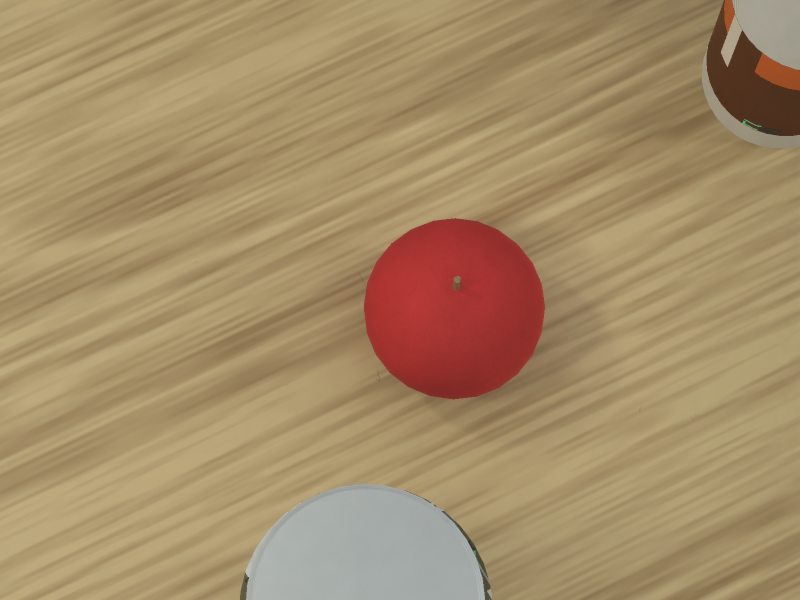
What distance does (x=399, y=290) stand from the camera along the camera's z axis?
0.858 meters

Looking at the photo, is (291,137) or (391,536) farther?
(291,137)

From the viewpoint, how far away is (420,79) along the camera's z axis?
3.077 feet

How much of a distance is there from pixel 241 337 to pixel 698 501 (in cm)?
18.2

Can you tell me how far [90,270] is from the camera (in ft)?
3.010

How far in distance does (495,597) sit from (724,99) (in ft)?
0.677

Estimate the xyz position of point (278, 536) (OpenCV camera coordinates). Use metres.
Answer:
(-0.037, 0.073, 0.742)

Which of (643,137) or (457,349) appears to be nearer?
(457,349)

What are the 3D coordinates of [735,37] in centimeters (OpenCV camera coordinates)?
(12.0, -9.4, 86.4)

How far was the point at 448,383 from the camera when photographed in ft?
2.833

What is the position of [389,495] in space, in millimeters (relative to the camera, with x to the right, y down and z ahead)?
(-3, 60, 745)

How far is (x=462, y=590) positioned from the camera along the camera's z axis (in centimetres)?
73.8

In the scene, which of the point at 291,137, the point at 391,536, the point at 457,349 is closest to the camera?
the point at 391,536

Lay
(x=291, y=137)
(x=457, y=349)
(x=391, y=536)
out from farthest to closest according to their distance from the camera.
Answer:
(x=291, y=137)
(x=457, y=349)
(x=391, y=536)

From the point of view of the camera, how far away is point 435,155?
0.930 meters

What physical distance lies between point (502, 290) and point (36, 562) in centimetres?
20.0

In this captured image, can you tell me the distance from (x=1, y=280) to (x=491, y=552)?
21.2cm

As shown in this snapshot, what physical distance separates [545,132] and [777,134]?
0.089 meters

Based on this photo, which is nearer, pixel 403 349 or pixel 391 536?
pixel 391 536

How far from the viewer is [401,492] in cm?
74.7

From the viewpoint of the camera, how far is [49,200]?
0.925 metres

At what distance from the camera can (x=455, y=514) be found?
89.4 centimetres

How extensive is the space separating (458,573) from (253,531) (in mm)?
169
